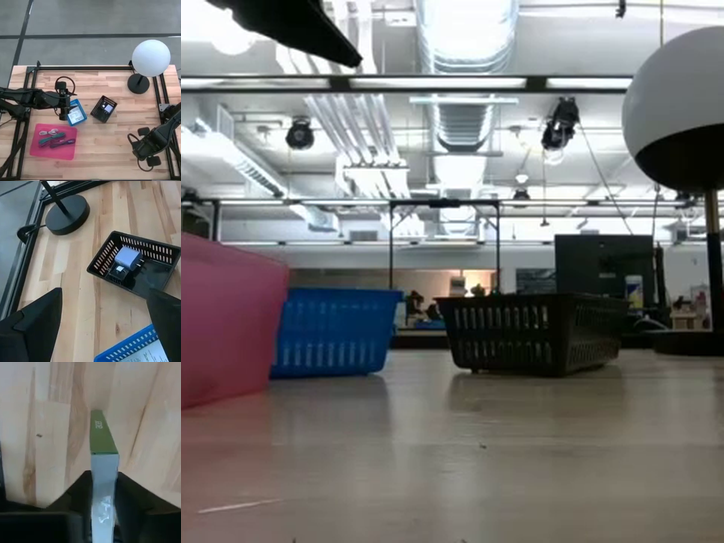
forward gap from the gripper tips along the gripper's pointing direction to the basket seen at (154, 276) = 23.5 cm
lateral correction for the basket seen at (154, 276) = right
